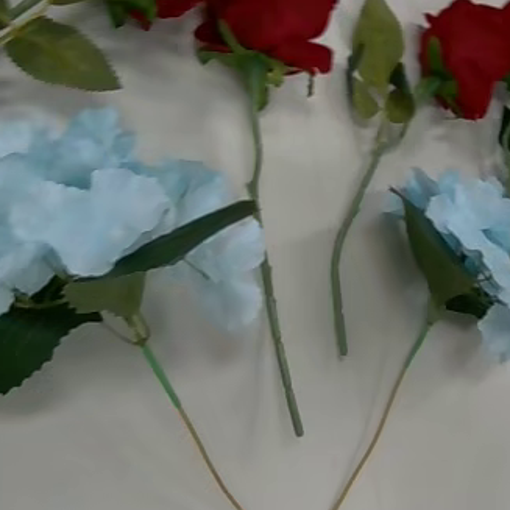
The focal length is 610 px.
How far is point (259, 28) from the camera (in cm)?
35.9
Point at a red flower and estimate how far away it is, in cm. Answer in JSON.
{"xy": [269, 0], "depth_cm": 35.2}
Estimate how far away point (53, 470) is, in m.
0.330
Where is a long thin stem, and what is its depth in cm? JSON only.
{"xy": [429, 318], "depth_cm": 51.3}
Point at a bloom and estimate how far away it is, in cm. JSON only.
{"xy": [490, 236], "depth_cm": 44.5}
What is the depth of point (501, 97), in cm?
59.1
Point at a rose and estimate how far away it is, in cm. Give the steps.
Position in the image: (471, 49)
Endpoints: (420, 59), (509, 59)
Span in pixels = 509 - 420 = 89 px
Physical span ≈ 7.0 cm
Distance = focal length * physical span / span in pixels = 610 * 7.0 / 89 = 48.0 cm
